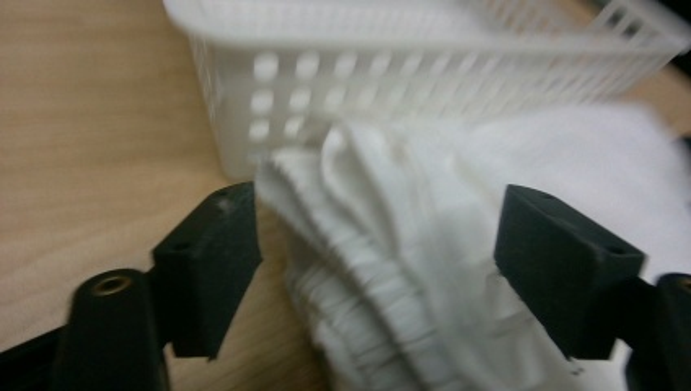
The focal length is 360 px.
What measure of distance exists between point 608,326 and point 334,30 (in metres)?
0.265

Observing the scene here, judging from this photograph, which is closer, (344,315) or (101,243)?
(344,315)

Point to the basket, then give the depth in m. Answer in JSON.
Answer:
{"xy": [424, 74], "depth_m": 0.153}

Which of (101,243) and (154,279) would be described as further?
(101,243)

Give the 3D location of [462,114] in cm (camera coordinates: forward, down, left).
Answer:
(19.3, -4.4, -6.4)

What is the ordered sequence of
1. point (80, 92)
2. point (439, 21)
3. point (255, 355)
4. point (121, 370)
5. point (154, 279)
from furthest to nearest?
point (439, 21) > point (80, 92) > point (255, 355) > point (154, 279) > point (121, 370)

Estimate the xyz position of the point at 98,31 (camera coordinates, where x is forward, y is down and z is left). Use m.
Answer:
(0.211, -0.099, 0.148)

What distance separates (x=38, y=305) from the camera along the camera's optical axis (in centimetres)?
12.4

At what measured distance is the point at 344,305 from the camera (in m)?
0.107

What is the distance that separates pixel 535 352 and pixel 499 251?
2.8 cm

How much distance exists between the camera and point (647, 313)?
0.062 meters

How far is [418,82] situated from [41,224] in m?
0.166

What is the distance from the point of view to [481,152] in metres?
0.182

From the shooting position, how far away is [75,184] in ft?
0.501

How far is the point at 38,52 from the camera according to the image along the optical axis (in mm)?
190

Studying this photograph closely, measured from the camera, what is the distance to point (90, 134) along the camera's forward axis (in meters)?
0.169

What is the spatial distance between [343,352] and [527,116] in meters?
0.183

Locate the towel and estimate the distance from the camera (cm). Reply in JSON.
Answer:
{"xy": [383, 245], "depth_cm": 11.1}

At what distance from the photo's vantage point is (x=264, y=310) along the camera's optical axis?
0.464ft
